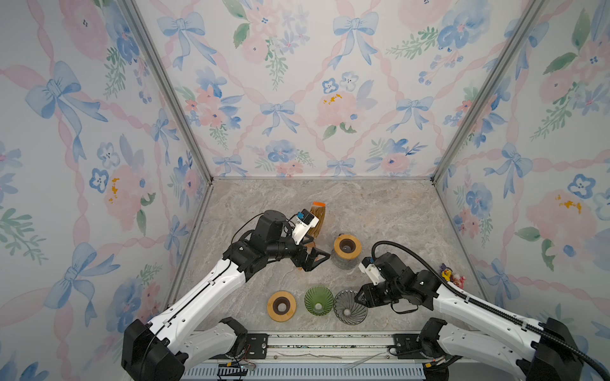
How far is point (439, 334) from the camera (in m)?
0.643
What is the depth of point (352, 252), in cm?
85.9
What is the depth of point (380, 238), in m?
1.022
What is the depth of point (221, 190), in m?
1.193
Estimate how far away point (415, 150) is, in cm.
115.9
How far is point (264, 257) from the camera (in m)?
0.554
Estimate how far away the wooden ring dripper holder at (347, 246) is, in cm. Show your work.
True span ≈ 9.6 cm
Endpoints: (338, 255), (356, 238)
Span in the image = √((356 − 338)² + (255 − 238)²) = 25 px
Focal length ≈ 240 px
Distance from the camera = focal length × true span / span in the image = 240 × 9.6 / 25 = 92.2 cm
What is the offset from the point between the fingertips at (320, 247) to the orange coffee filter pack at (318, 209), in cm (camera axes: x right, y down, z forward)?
0.4, -10.6, 29.0
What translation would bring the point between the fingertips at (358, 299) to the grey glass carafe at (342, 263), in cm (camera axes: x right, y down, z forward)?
-3.6, -9.2, 11.0
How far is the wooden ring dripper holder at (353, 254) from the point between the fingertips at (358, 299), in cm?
14.9
